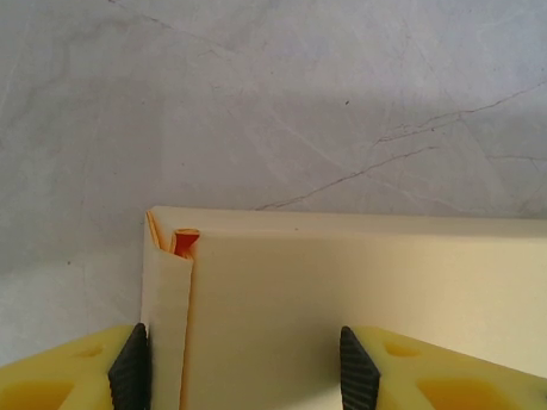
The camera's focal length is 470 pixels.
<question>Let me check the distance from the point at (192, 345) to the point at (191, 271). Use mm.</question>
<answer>14mm</answer>
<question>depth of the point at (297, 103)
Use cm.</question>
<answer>12.7cm</answer>
